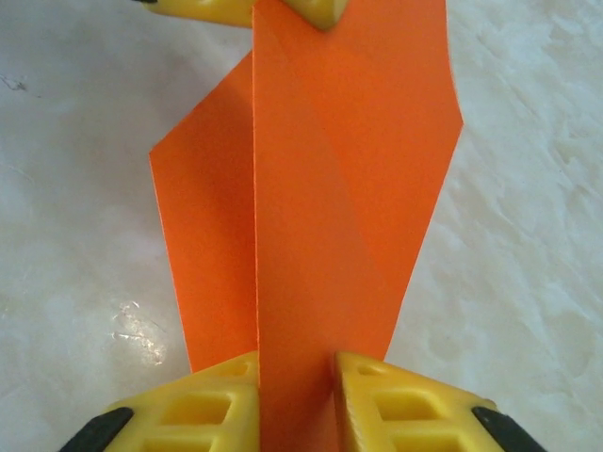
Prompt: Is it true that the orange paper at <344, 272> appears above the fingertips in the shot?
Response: Yes

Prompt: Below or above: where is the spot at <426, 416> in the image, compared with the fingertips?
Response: Below

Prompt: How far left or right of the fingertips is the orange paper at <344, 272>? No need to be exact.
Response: Right by 0.01 metres

